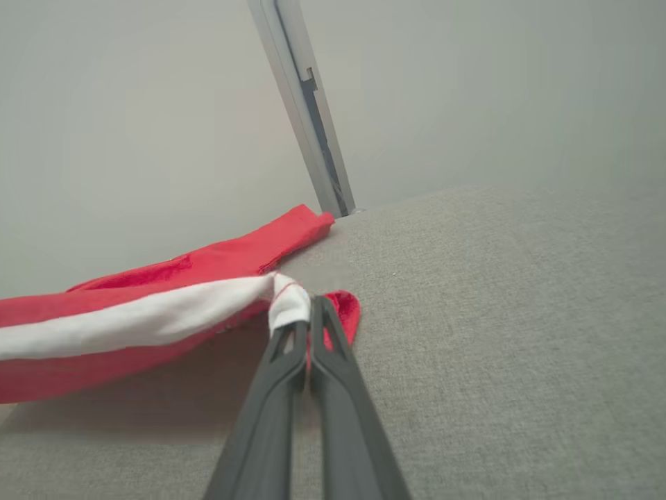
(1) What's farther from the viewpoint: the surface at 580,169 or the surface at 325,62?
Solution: surface at 325,62
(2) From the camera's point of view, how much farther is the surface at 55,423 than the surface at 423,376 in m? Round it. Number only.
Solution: 0.04
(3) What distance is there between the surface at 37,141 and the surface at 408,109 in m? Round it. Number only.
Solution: 0.72
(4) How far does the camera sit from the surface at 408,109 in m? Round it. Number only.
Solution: 0.61
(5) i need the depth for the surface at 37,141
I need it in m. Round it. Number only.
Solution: 0.64
